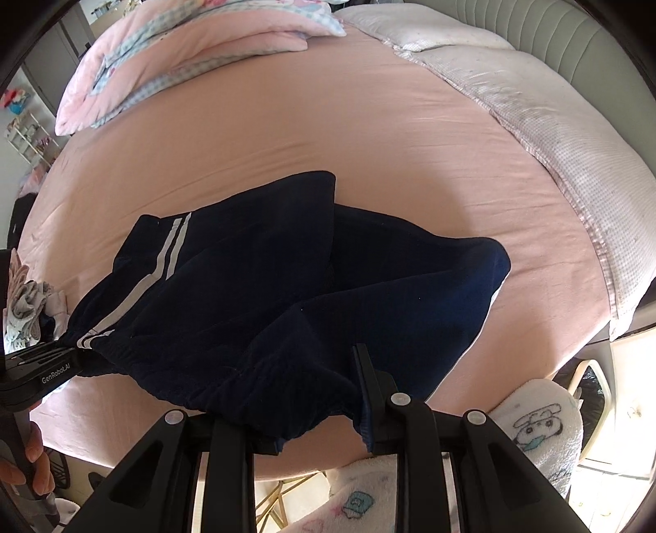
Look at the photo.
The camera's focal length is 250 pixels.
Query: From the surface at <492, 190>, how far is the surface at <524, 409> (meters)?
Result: 0.240m
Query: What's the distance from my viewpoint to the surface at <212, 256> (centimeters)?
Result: 21.0cm
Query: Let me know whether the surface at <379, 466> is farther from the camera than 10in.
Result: no
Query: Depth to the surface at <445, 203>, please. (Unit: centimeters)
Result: 23.8cm
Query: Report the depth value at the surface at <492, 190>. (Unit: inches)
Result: 9.4in
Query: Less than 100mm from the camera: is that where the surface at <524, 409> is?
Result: no
